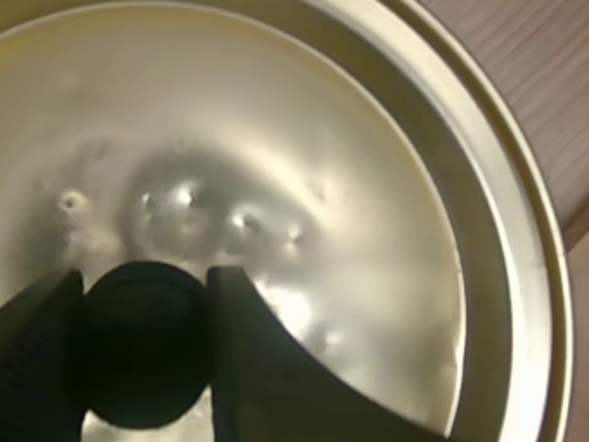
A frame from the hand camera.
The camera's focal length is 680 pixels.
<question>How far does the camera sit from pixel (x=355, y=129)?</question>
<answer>Pixel (x=355, y=129) sits about 0.156 meters away.</answer>
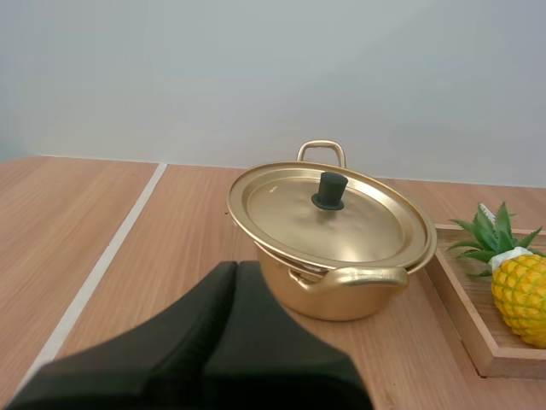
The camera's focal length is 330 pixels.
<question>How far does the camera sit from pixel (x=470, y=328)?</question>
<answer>Pixel (x=470, y=328) sits about 0.259 meters away.</answer>
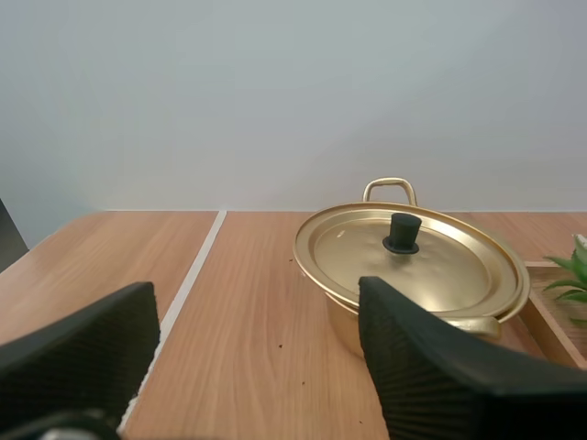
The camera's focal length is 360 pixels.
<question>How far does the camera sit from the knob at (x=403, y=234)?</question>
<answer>The knob at (x=403, y=234) sits about 0.274 meters away.</answer>
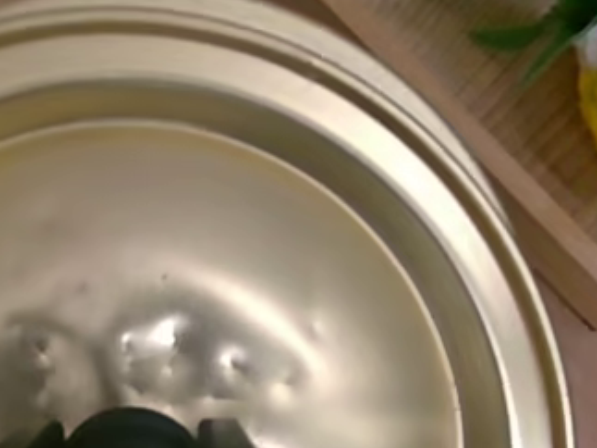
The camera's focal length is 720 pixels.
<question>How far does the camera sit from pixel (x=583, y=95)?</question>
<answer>Pixel (x=583, y=95) sits about 0.216 meters away.</answer>
